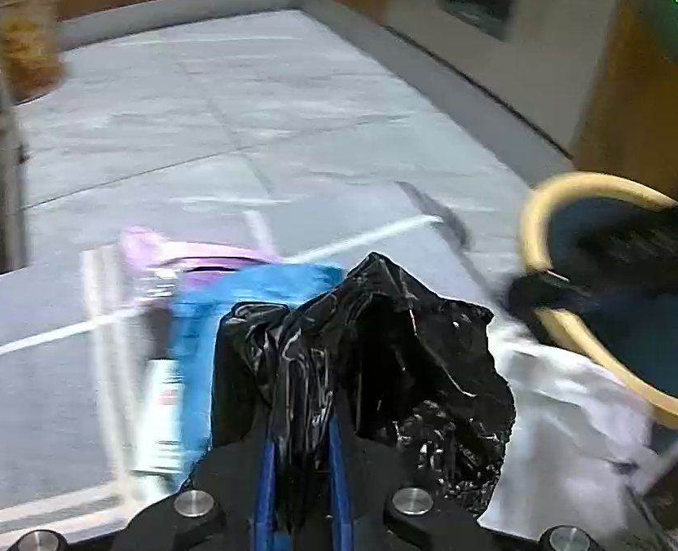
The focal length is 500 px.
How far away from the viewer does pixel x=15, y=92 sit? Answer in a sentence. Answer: From where the picture was taken, pixel x=15, y=92 is about 943 millimetres away.
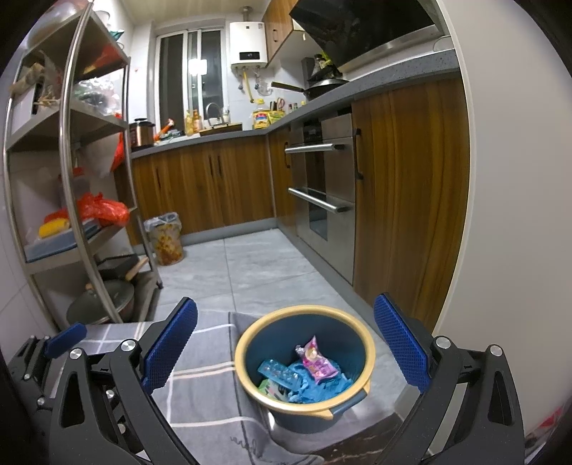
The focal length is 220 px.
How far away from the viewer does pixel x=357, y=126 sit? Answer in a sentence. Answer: From where the picture was taken, pixel x=357, y=126 is about 561 millimetres away.
